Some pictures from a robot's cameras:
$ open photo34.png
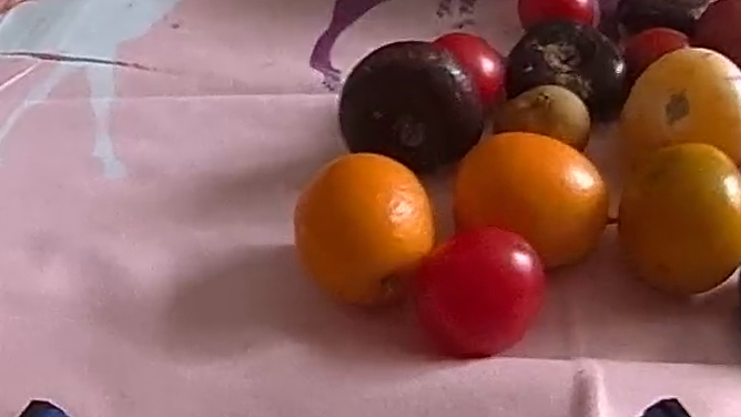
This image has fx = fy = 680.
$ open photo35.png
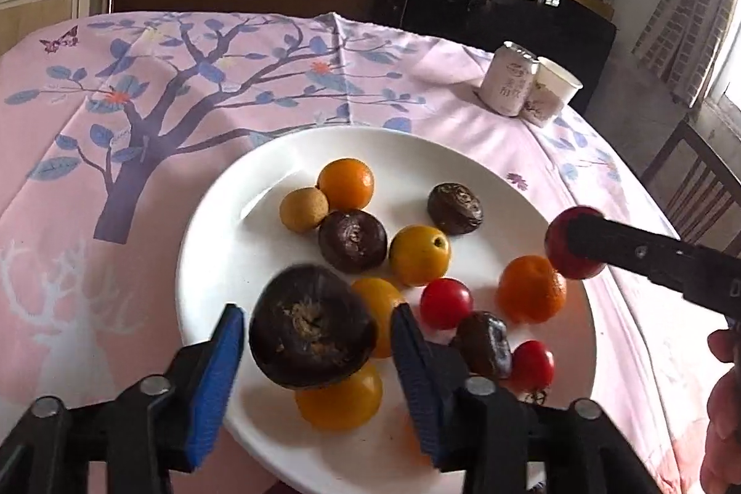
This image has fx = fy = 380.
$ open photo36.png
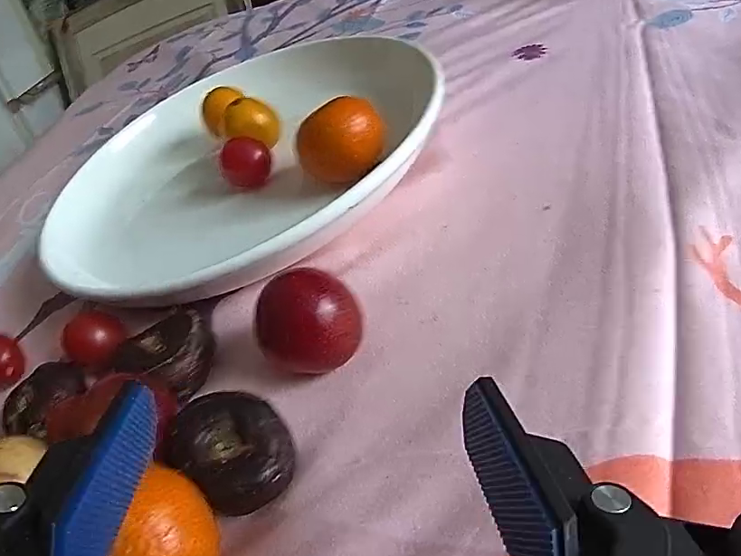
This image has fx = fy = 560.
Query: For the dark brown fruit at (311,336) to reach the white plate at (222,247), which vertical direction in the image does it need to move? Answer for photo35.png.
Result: up
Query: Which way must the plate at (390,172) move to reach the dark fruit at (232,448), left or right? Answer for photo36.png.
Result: left
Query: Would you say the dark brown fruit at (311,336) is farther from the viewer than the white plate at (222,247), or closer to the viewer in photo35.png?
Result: closer
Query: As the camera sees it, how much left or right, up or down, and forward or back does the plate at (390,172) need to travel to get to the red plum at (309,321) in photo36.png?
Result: 3.3 cm to the left; 5.6 cm down; 4.1 cm back
